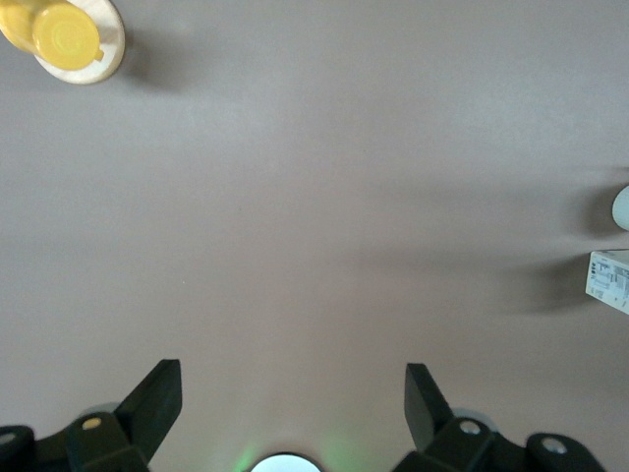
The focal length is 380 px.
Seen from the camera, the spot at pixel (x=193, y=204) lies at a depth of 23.1 inches.
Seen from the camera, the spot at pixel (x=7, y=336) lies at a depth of 25.4 inches.
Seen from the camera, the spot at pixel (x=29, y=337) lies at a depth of 25.4 inches.
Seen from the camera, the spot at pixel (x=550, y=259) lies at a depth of 23.8 inches.
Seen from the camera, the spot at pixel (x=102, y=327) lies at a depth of 25.3 inches.
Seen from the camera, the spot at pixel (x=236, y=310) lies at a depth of 24.9 inches.
